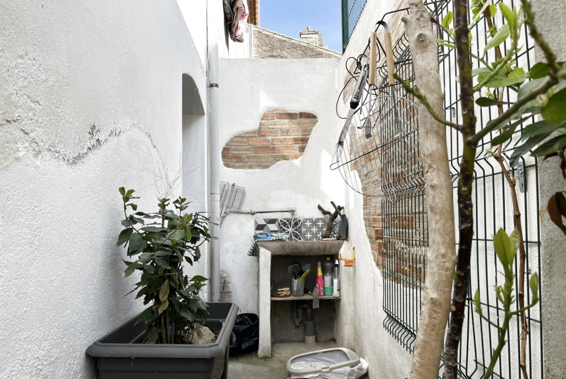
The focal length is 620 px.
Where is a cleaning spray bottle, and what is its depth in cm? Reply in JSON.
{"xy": [328, 276], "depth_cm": 465.7}
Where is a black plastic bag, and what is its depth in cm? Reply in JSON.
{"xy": [245, 334], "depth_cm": 453.5}
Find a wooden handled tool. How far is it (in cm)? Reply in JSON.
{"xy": [373, 57], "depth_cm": 264.9}
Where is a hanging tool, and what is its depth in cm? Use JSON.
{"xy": [390, 74], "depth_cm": 245.9}
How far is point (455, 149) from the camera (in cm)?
286.7
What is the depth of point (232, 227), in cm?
490.4
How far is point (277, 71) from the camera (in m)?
5.03
